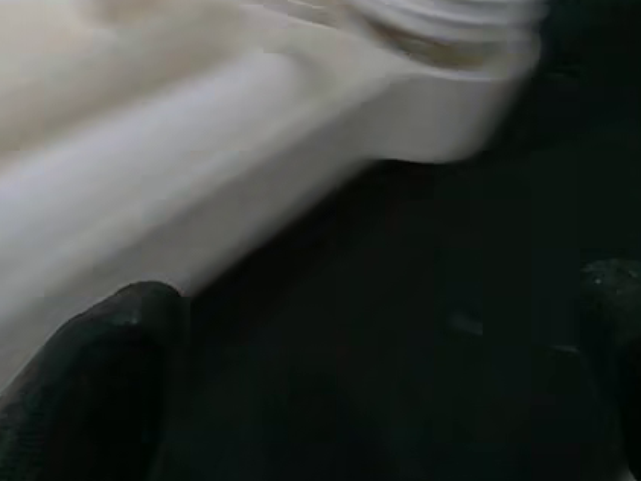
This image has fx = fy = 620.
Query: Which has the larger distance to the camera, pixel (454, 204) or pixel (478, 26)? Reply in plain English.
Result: Pixel (454, 204) is more distant.
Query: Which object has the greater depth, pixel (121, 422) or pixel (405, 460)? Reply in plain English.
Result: Pixel (405, 460) is the farther one.
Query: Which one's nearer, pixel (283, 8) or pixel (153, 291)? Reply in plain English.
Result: Pixel (153, 291) is closest.
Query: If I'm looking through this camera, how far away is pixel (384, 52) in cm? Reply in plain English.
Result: Depth: 16.8 centimetres.
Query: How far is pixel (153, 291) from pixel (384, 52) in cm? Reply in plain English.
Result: Around 10.5 centimetres.
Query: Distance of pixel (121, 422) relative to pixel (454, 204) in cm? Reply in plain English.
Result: Just about 14.2 centimetres.
